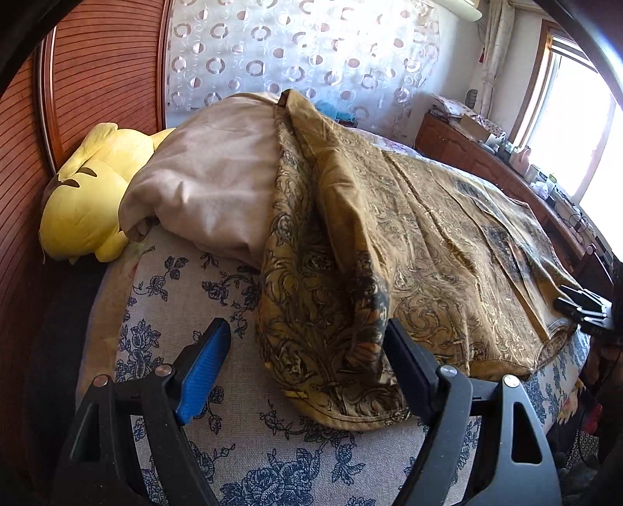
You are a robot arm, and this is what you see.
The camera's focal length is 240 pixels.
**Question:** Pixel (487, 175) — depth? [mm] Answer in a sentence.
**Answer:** Pixel (487, 175) is at a depth of 1227 millimeters.

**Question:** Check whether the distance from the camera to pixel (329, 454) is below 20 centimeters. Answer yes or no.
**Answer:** Yes

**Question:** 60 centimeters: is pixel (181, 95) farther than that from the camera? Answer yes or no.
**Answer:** Yes

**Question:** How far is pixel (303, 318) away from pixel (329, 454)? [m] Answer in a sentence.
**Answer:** Pixel (329, 454) lies at a distance from pixel (303, 318) of about 0.074 meters.

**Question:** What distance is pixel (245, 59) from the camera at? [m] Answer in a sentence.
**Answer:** In this image, the depth of pixel (245, 59) is roughly 1.309 meters.

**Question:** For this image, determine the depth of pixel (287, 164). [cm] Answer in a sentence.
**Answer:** From the viewpoint of this photo, pixel (287, 164) is 16.2 centimeters away.

